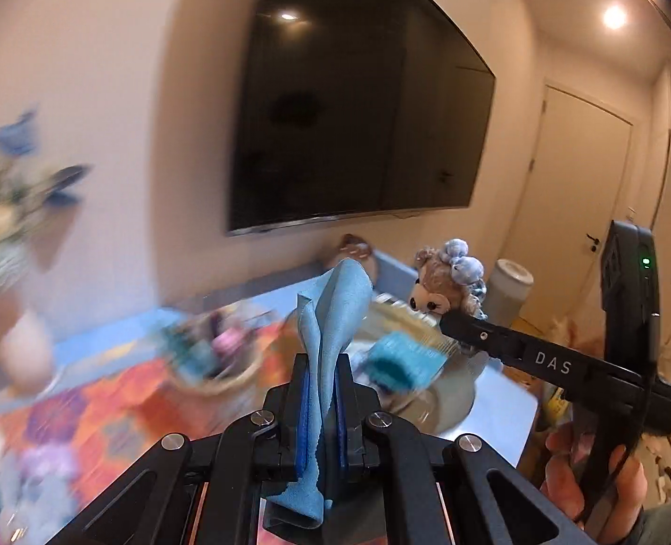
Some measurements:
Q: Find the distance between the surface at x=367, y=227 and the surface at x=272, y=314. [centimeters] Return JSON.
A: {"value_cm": 42.4}
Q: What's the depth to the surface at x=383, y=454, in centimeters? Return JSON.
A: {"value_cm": 7.0}
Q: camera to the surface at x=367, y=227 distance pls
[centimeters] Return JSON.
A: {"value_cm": 81.0}
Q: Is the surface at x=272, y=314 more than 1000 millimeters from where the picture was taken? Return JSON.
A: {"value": false}
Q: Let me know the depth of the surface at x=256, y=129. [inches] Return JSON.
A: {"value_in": 13.2}
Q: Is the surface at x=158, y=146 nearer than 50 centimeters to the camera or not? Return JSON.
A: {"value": true}
